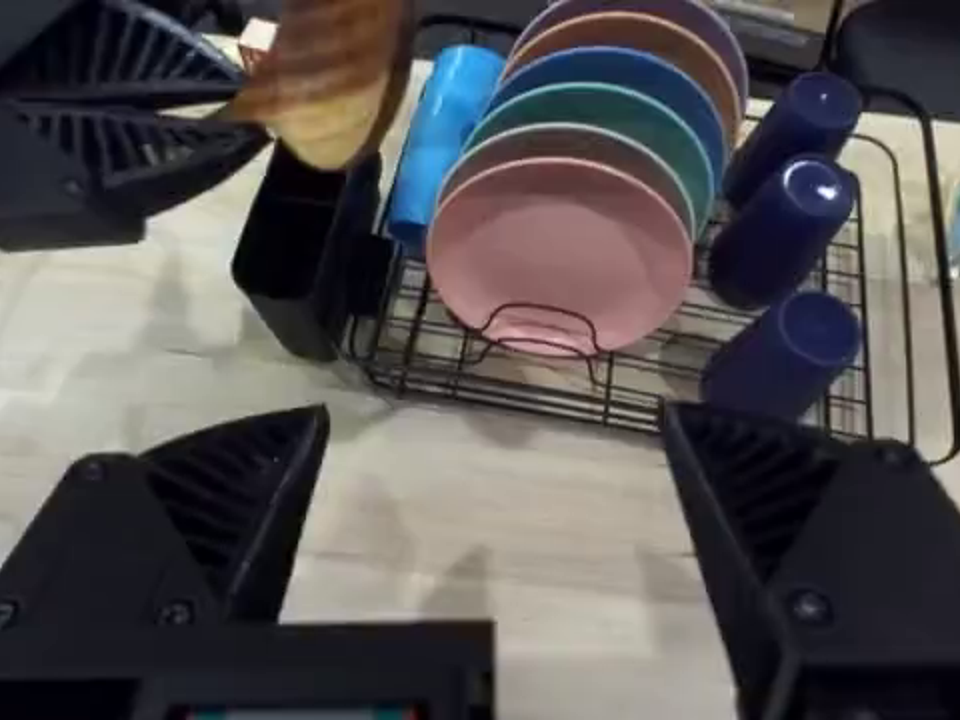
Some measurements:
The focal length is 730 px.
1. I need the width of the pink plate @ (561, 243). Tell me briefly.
6.8 inches
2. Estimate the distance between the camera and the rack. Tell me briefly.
Depth: 21.7 inches.
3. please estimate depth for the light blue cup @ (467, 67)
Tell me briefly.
21.8 inches, roughly.
